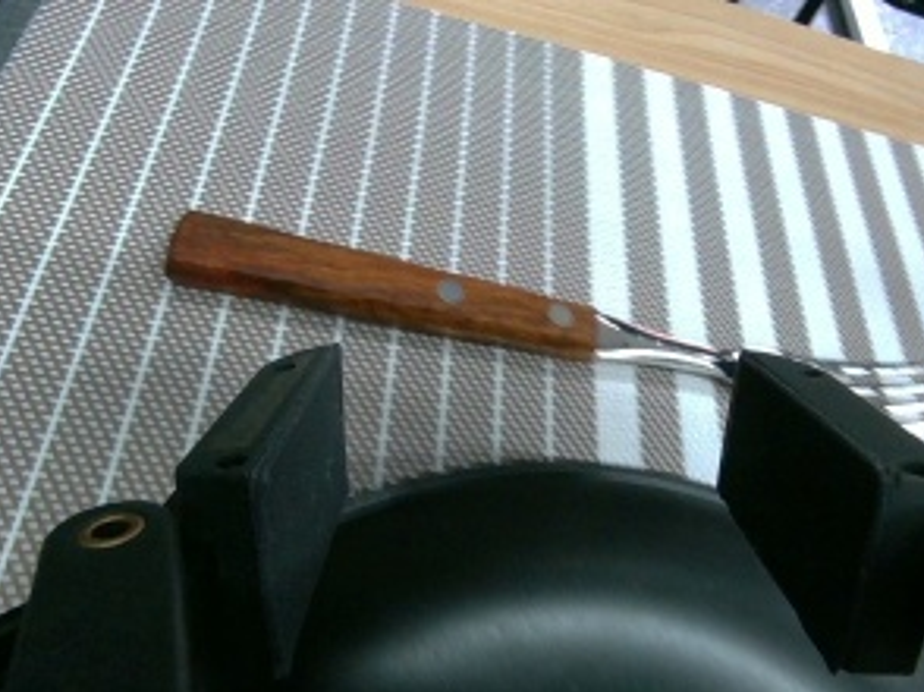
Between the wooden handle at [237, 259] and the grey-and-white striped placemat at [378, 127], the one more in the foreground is the wooden handle.
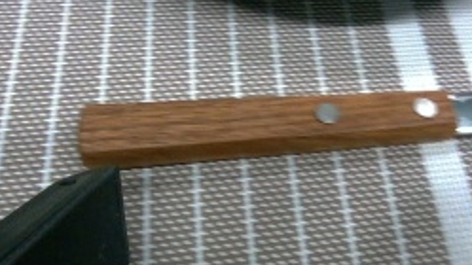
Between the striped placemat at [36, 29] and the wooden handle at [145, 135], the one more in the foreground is the wooden handle.
